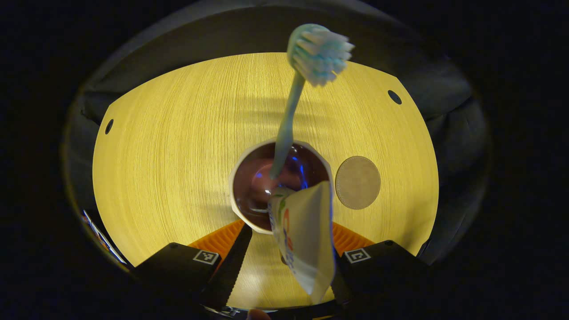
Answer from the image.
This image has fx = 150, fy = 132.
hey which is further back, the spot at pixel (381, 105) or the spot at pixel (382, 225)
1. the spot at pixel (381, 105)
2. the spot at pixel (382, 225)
1. the spot at pixel (381, 105)
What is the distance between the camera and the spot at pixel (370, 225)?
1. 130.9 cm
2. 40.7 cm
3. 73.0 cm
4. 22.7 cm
4. 22.7 cm
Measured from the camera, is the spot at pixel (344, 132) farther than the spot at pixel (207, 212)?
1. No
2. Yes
2. Yes
